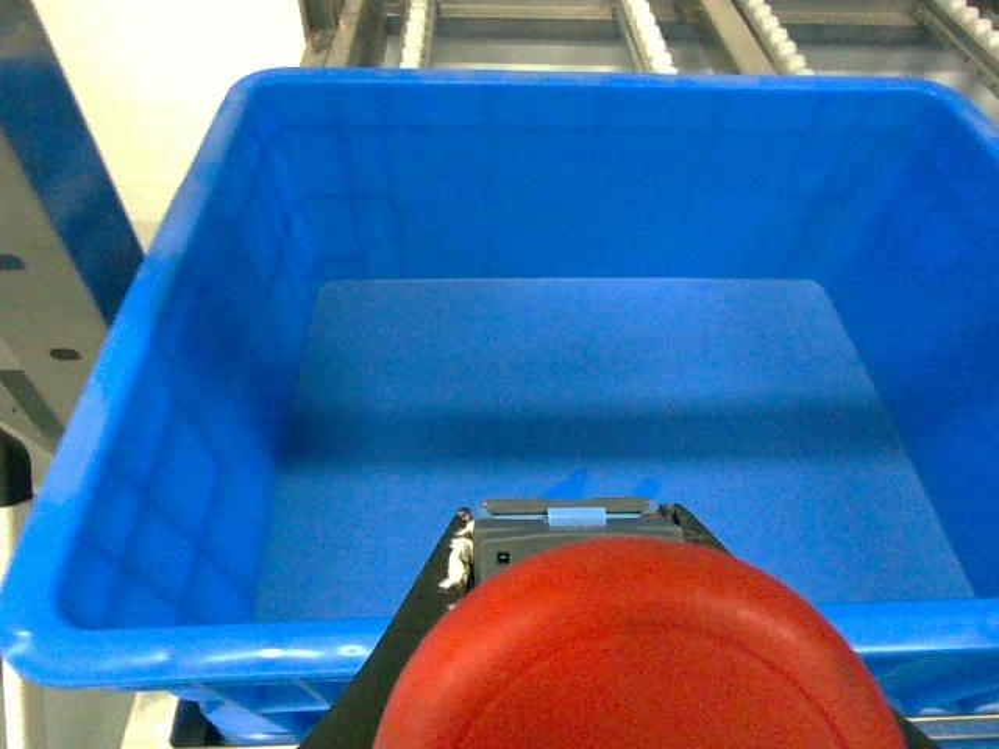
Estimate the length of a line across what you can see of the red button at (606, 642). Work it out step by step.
Actual size ~ 4.6 cm
Edge pixels: (420, 642), (848, 642)
Apparent size = 848 - 420 = 428 px
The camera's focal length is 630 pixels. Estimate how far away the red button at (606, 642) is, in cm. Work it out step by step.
Distance = focal length * actual size / apparent size = 630 * 4.6 / 428 = 6.8 cm
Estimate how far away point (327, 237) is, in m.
0.424
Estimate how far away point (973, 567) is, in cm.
35.6
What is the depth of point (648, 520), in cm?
10.2
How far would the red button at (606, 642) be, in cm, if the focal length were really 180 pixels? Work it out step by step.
Distance = focal length * actual size / apparent size = 180 * 4.6 / 428 = 1.9 cm
